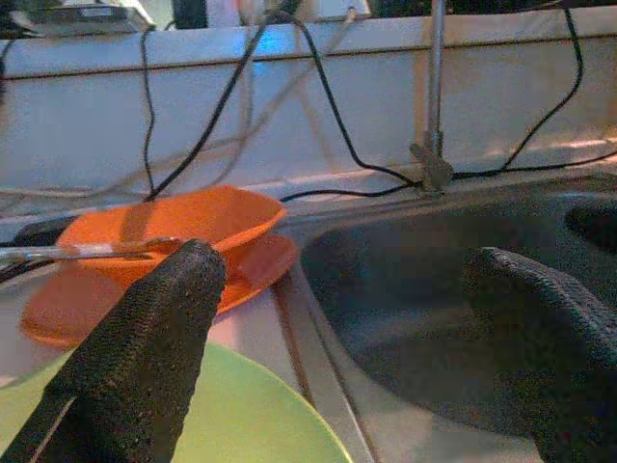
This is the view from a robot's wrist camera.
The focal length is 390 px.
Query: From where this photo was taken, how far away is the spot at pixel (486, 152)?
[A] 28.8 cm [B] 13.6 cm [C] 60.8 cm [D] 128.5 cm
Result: C
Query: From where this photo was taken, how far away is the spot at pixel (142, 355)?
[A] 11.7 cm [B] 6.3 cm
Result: B
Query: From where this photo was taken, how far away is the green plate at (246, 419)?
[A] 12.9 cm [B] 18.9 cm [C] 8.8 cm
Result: B
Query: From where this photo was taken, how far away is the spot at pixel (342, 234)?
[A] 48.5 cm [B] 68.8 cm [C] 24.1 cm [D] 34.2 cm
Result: A
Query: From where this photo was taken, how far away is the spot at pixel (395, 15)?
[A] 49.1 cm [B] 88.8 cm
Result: A
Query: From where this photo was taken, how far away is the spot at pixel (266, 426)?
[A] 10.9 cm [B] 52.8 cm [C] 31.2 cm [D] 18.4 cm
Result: D
